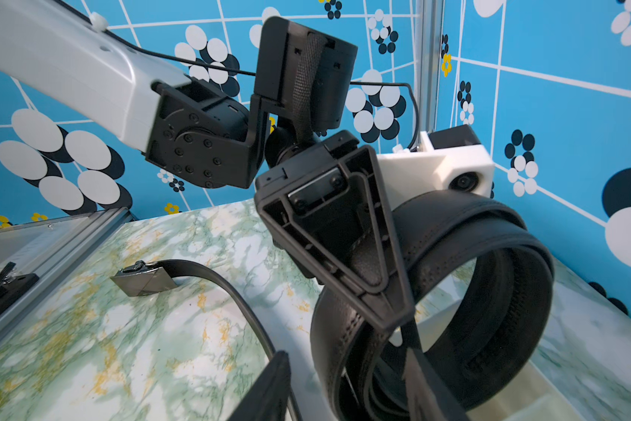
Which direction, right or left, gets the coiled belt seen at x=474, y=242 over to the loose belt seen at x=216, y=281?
left
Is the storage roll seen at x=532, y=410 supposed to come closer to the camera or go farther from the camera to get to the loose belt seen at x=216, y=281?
farther
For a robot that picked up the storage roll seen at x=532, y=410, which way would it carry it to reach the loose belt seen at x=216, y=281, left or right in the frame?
left
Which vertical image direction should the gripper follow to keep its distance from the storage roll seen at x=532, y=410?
up
